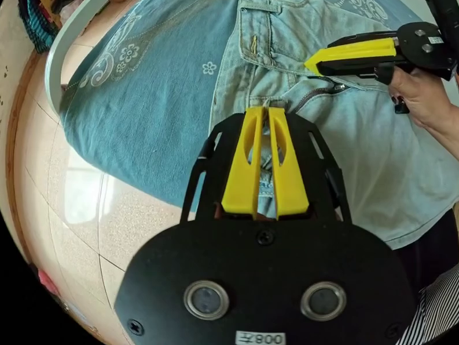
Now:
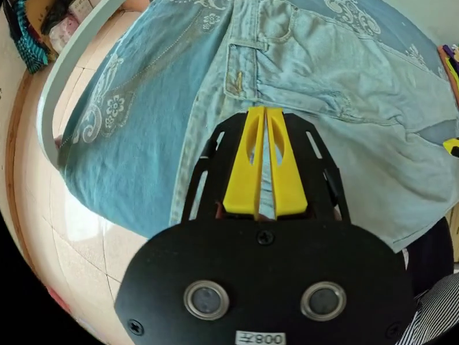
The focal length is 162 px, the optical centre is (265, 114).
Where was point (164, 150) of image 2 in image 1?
[174, 91]
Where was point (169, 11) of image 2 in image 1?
out of view
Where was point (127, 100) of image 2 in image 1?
[141, 47]
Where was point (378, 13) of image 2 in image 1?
[385, 2]
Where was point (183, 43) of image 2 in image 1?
[201, 4]
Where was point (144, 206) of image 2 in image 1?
[144, 148]
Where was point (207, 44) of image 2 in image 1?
[224, 6]
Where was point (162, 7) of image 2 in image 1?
out of view
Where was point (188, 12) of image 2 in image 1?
out of view
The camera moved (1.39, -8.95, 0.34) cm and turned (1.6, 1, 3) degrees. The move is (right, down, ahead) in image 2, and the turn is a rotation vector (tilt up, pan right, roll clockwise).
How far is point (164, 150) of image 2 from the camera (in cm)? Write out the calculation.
In image 1: (174, 91)
Lens distortion: too large to triangulate
Estimated depth: about 25.4 cm
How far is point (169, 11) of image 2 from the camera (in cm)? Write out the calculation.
In image 1: out of view, so can't triangulate
Estimated depth: about 36.3 cm
